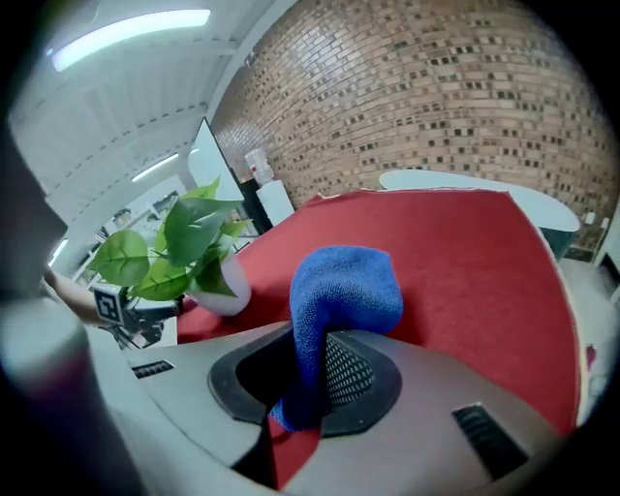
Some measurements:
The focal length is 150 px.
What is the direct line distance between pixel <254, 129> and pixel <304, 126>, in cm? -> Roughly 95.7 centimetres.
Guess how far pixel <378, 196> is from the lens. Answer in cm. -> Estimated at 38.8 centimetres.
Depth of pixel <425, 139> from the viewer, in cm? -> Somewhere near 78.2 centimetres.
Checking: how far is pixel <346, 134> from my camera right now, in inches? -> Roughly 45.1 inches from the viewpoint.
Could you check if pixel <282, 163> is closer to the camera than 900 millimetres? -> Nope
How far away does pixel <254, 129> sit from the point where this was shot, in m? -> Roughly 1.752 metres.
